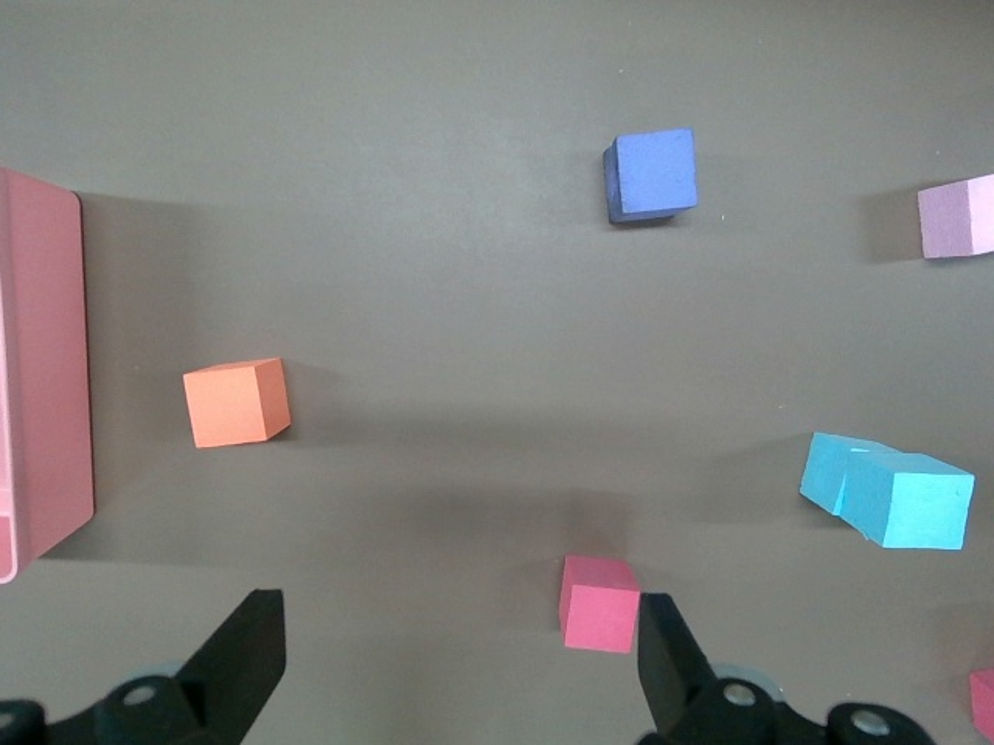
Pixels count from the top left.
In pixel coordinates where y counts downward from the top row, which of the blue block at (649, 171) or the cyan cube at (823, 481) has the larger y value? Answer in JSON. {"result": "the cyan cube"}
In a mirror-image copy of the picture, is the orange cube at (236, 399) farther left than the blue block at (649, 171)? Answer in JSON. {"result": "no"}
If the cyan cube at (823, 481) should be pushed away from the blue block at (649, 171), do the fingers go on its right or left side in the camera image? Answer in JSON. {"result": "left"}
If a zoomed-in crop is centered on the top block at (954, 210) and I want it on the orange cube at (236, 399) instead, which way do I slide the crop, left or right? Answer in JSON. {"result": "left"}
